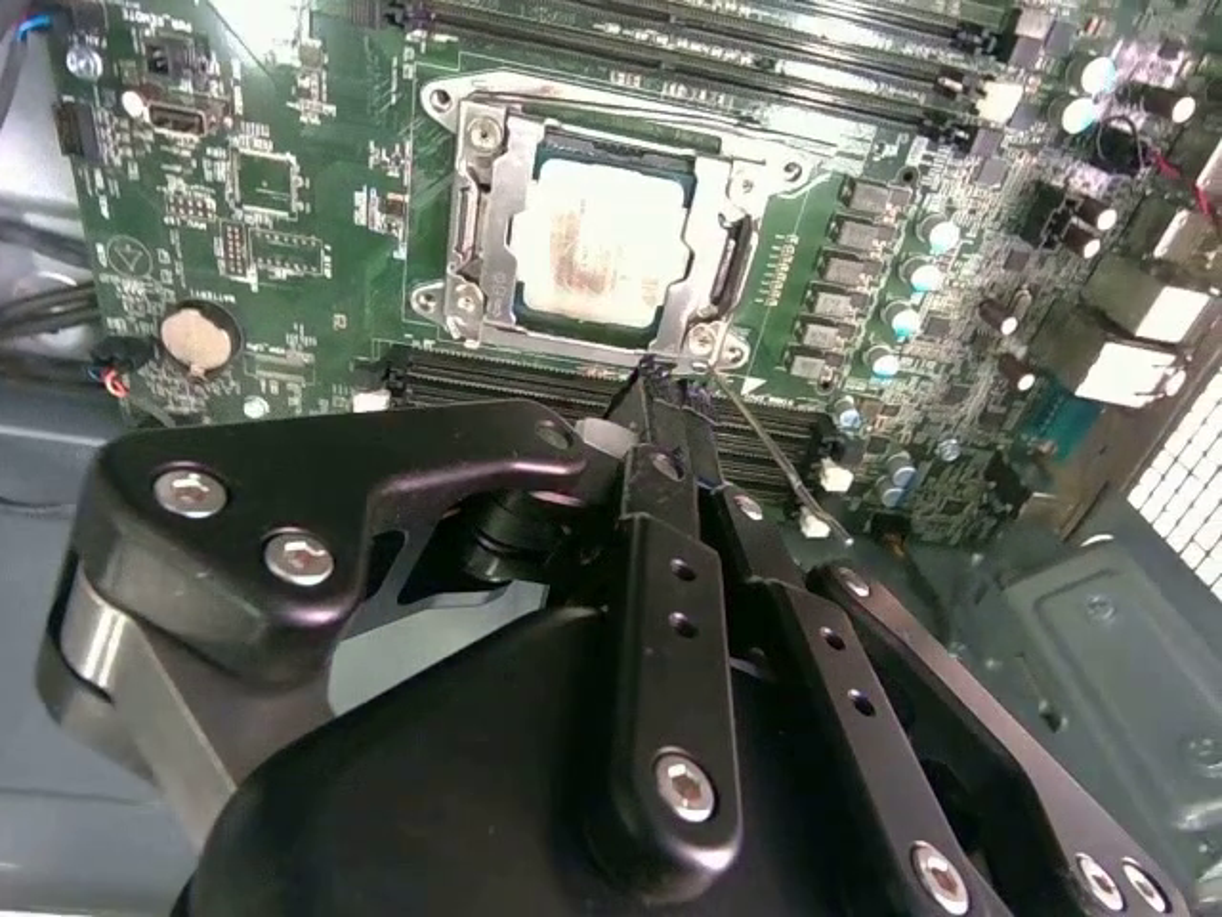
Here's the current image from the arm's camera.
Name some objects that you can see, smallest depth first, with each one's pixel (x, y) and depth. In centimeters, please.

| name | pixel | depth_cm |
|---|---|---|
| cylindrical capacitor | [1093, 75] | 18.3 |
| cylindrical capacitor | [1175, 106] | 18.4 |
| cylindrical capacitor | [1074, 115] | 18.8 |
| cylindrical capacitor | [1100, 216] | 19.9 |
| cylindrical capacitor | [938, 232] | 20.4 |
| cylindrical capacitor | [1083, 241] | 20.5 |
| green motherboard | [946, 239] | 20.5 |
| cylindrical capacitor | [921, 274] | 21.1 |
| cylindrical capacitor | [902, 318] | 21.8 |
| cylindrical capacitor | [995, 314] | 21.9 |
| cylindrical capacitor | [881, 360] | 22.7 |
| black cable | [69, 251] | 22.7 |
| cylindrical capacitor | [1012, 367] | 23.0 |
| black cable | [84, 314] | 23.3 |
| cylindrical capacitor | [846, 413] | 23.7 |
| cylindrical capacitor | [900, 467] | 25.0 |
| cylindrical capacitor | [890, 495] | 25.6 |

